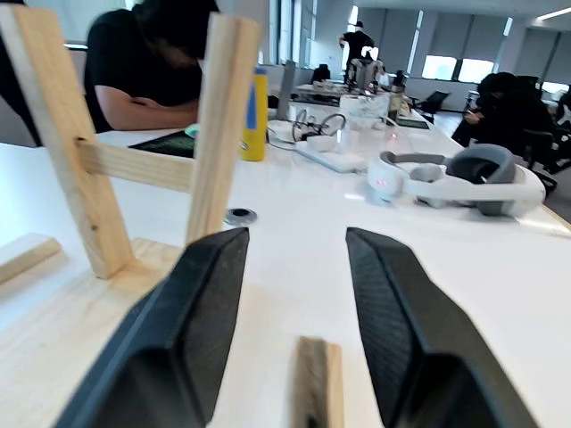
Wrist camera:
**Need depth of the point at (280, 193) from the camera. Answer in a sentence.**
The z-distance from the camera to the point at (280, 193) is 53.3 centimeters.

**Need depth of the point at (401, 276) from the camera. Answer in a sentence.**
The z-distance from the camera to the point at (401, 276) is 6.4 centimeters.

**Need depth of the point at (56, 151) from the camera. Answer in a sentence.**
The z-distance from the camera to the point at (56, 151) is 22.3 centimeters.

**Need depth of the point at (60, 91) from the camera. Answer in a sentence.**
The z-distance from the camera to the point at (60, 91) is 21.4 centimeters.

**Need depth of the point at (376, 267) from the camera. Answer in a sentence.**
The z-distance from the camera to the point at (376, 267) is 7.0 centimeters.

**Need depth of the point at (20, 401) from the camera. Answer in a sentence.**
The z-distance from the camera to the point at (20, 401) is 15.9 centimeters.

